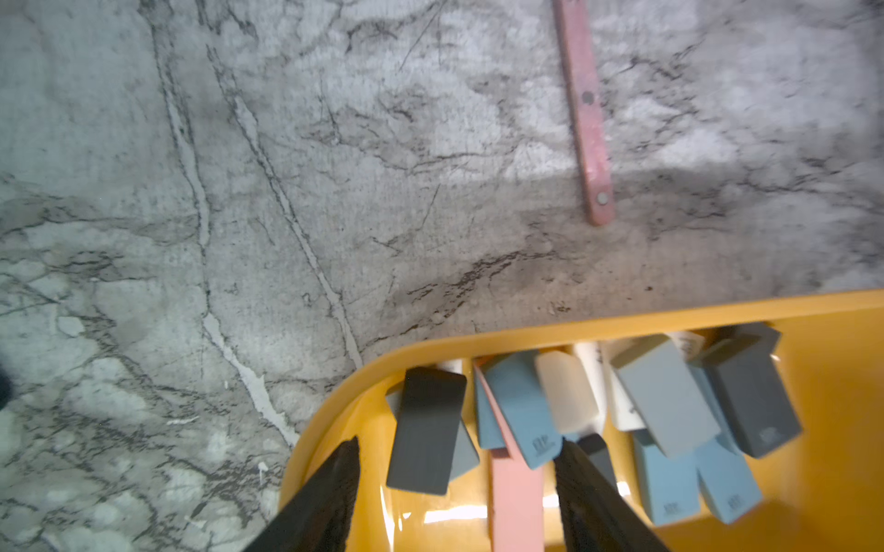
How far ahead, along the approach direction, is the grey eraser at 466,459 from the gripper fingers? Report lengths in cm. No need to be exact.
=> Something like 2 cm.
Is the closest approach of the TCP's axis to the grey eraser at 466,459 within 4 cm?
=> Yes.
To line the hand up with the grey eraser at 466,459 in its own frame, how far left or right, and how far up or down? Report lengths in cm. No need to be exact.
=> You'd move 1 cm right and 3 cm down.
